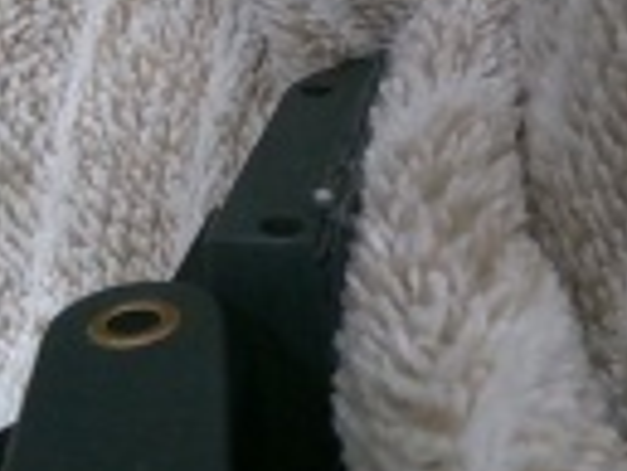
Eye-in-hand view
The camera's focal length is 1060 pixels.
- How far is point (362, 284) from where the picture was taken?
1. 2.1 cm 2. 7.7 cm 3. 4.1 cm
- 2
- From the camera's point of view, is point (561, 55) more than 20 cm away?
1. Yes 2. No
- 2
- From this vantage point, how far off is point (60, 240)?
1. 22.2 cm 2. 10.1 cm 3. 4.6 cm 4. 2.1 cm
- 2
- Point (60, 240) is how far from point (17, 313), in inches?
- 0.3 in.
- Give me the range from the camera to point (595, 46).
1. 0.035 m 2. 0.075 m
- 2
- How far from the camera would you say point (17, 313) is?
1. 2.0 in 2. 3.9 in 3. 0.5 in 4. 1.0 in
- 2
